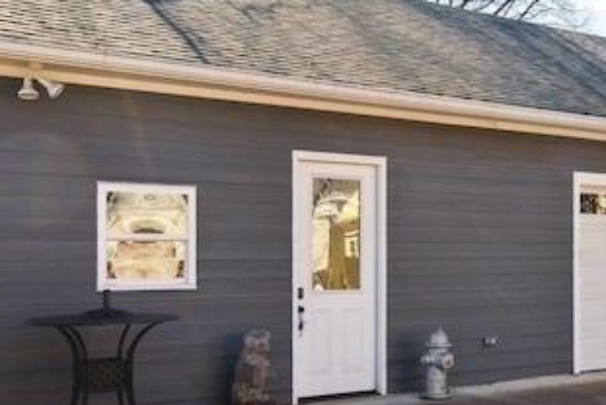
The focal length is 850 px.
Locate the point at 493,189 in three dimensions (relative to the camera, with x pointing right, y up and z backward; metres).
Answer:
(1.92, 0.13, -8.43)

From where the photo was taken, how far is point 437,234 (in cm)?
806

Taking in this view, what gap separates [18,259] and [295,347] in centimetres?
236

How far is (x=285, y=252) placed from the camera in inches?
287

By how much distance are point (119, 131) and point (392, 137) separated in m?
2.51

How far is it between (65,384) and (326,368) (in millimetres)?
2258

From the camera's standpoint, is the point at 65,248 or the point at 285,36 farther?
the point at 285,36

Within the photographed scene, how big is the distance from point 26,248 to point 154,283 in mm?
979

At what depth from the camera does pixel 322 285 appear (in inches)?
298

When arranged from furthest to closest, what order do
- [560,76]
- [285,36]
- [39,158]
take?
[560,76]
[285,36]
[39,158]

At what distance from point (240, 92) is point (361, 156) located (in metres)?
1.29

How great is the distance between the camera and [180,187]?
22.5 ft

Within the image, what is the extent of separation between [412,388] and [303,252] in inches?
68.1

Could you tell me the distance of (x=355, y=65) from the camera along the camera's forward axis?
7.95 meters

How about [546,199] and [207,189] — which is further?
[546,199]

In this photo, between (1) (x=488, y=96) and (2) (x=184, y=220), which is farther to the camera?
(1) (x=488, y=96)

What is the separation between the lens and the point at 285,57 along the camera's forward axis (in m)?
7.53

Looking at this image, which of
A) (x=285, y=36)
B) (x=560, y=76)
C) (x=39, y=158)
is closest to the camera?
(x=39, y=158)

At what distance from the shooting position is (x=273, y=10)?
8943 mm

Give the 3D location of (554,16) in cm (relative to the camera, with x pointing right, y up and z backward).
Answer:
(666, 492, -2237)

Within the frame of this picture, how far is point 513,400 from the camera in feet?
24.6

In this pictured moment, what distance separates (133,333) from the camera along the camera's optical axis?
262 inches

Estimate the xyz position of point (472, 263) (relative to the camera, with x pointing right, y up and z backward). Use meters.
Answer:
(1.67, -0.60, -8.27)
